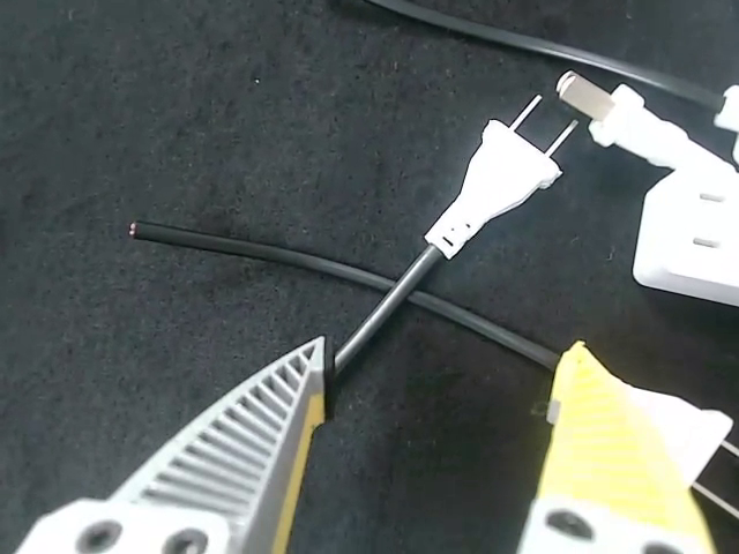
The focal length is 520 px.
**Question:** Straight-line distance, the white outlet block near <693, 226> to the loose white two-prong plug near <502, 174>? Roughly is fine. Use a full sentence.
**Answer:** In the real scene, the white outlet block near <693, 226> and the loose white two-prong plug near <502, 174> are separated by 47 mm, point to point.

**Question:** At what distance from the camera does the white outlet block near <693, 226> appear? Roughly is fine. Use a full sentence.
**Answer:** The z-distance from the camera to the white outlet block near <693, 226> is 126 mm.

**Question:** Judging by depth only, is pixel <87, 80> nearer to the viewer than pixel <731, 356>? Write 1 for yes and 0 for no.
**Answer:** 0

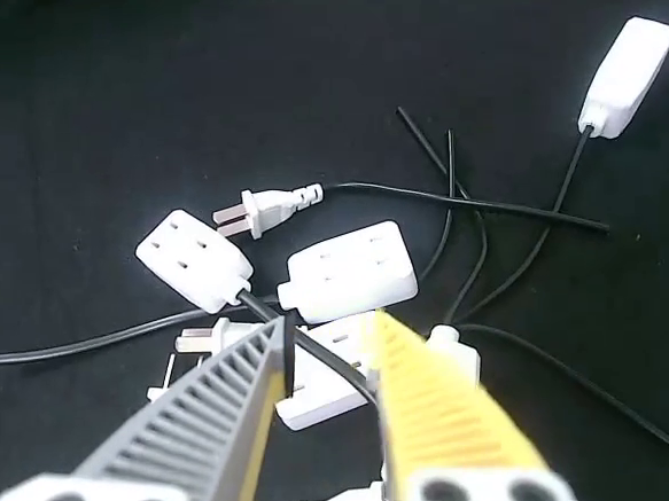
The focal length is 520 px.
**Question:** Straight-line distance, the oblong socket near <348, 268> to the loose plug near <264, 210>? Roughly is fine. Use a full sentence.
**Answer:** In the real scene, the oblong socket near <348, 268> and the loose plug near <264, 210> are separated by 49 mm, point to point.

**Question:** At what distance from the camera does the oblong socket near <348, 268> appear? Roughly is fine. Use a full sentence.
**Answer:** The z-distance from the camera to the oblong socket near <348, 268> is 207 mm.

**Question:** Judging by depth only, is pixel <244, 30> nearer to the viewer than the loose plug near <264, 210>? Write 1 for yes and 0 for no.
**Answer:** 0

